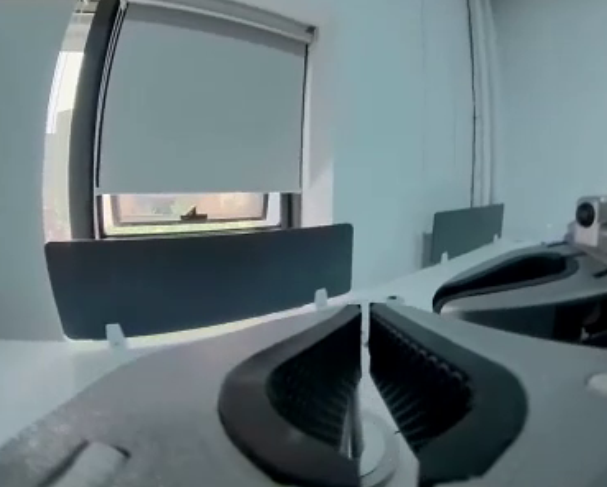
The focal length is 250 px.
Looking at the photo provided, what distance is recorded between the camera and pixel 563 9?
0.550 metres

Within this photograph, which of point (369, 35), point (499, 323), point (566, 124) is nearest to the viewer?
point (499, 323)

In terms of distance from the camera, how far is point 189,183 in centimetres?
81.1

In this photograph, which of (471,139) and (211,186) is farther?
(471,139)

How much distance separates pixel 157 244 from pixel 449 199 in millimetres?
1296

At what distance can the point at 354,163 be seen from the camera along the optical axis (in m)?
0.845

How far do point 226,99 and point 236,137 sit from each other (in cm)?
13.8

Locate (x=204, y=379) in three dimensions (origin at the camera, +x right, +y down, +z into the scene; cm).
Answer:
(-21.3, 28.7, 52.1)

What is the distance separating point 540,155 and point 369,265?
136.3 cm

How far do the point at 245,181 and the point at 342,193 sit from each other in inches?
13.80

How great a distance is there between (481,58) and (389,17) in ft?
2.800

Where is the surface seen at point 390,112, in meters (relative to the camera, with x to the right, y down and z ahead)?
(0.342, -0.534, 0.874)

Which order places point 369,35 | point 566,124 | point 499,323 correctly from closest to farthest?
point 499,323 < point 369,35 < point 566,124

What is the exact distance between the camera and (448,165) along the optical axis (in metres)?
1.118

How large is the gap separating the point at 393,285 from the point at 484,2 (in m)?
2.111

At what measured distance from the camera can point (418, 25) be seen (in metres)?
0.834

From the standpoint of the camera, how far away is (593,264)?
78mm

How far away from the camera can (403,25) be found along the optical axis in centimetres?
80.0

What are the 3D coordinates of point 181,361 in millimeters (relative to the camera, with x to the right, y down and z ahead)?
(-283, 273, 567)

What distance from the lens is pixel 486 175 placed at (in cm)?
120.7

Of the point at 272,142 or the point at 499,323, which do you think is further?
the point at 272,142

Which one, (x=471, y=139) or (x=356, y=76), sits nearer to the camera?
(x=356, y=76)

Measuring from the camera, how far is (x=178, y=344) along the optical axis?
0.625 m
